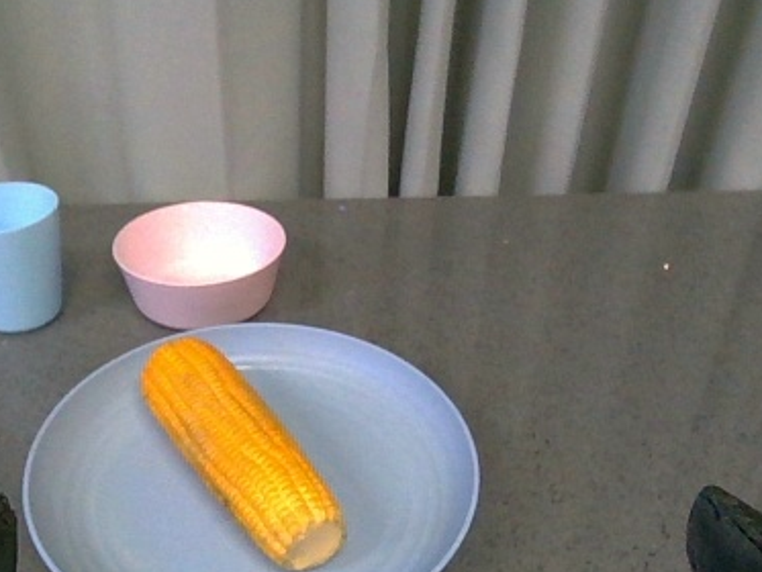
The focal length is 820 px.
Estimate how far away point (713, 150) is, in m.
0.723
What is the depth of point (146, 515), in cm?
40.3
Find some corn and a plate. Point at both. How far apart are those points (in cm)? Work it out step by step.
Corn: at (203, 401), depth ~ 41.0 cm
Plate: at (129, 530), depth ~ 39.6 cm
Offset across the image ~ 7.0 cm
Depth offset = 41.0 - 39.6 = 1.4 cm
Straight-line distance = sqrt(offset across the image**2 + depth offset**2) = sqrt(7.0**2 + 1.4**2) = 7.1 cm
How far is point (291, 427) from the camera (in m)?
0.455
